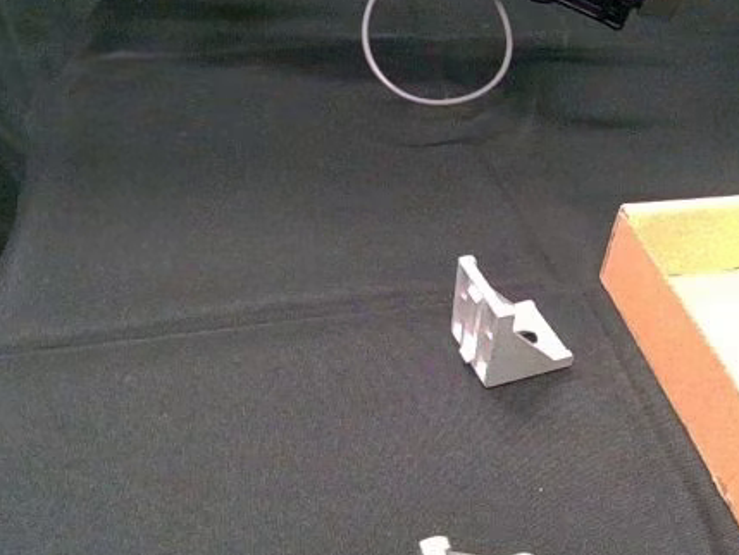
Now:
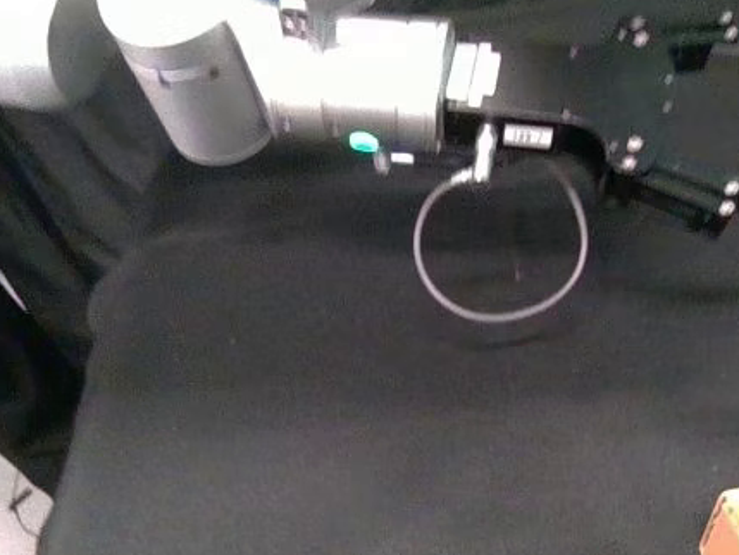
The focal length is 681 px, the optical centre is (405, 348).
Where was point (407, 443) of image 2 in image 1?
[349, 207]
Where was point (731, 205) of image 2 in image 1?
out of view
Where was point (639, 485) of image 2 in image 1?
[551, 239]
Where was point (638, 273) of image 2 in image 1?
[550, 106]
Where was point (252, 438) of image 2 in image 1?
[203, 199]
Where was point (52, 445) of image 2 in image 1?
out of view
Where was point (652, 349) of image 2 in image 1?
[561, 155]
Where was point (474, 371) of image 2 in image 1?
[408, 162]
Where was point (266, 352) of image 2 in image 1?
[214, 141]
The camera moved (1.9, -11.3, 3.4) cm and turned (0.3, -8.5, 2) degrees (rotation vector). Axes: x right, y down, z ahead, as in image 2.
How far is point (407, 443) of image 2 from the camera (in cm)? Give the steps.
Same point in image 1: (349, 207)
Lens distortion: small
Without the rotation = (349, 207) rotated by (-0.3, 8.5, -2) degrees = (445, 211)
Parallax in y = 211 − 443 = -232 px
Pixels from centre = 211 − 348 = -137 px
Depth = (focal length × move down − pixels from centre × move ahead) / parallax = (681 × (-11.3) − (-137) × 3.4) / (-232) = (-7695.3 − (-465.8)) / (-232) = -7229.5 / (-232) = 31.2 cm
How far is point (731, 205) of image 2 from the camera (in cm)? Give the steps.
Same point in image 1: out of view, so can't triangulate
Depth by eye ≈ 26.5 cm
